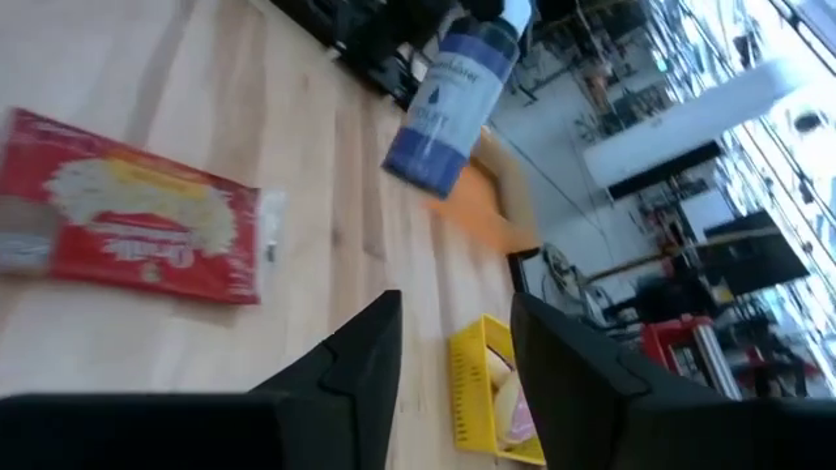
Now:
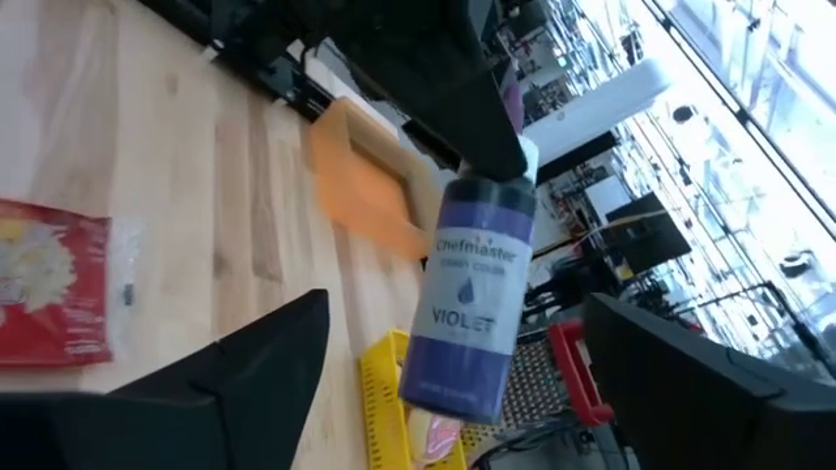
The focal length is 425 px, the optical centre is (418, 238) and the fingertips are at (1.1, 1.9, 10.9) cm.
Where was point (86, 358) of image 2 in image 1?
[242, 299]
